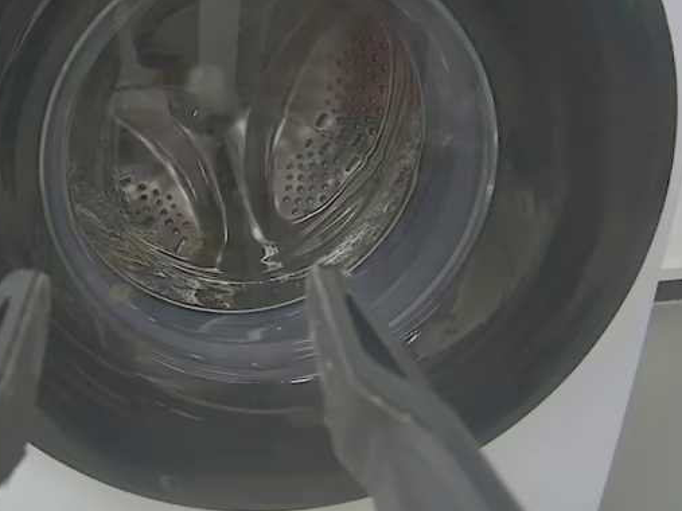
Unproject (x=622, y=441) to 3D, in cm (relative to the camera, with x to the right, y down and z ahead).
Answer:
(36.8, 24.9, 98.5)

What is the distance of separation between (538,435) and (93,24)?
1.581 feet

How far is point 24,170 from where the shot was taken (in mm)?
400

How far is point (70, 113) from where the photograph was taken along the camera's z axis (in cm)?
41.3

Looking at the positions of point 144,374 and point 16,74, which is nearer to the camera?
point 16,74

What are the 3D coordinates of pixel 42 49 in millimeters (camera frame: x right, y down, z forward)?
(-176, -125, 368)

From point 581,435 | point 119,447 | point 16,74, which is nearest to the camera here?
point 16,74

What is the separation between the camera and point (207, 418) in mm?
483

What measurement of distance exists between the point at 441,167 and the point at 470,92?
0.208ft

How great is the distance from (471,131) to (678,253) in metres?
1.022

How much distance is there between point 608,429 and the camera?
62.3 cm

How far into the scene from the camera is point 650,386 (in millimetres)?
1098

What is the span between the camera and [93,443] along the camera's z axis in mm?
456

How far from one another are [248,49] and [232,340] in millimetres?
223

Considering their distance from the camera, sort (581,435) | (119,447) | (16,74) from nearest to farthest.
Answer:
(16,74) → (119,447) → (581,435)

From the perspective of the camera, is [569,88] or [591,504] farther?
[591,504]

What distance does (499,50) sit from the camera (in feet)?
1.388

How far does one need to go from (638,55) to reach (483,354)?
21.2 centimetres

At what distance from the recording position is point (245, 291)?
531mm

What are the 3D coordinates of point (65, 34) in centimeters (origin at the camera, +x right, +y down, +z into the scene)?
(-16.4, -13.4, 37.3)

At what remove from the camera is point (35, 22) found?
35.4 centimetres

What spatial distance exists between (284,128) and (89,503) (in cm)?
34.4

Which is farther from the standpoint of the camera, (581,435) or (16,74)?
(581,435)
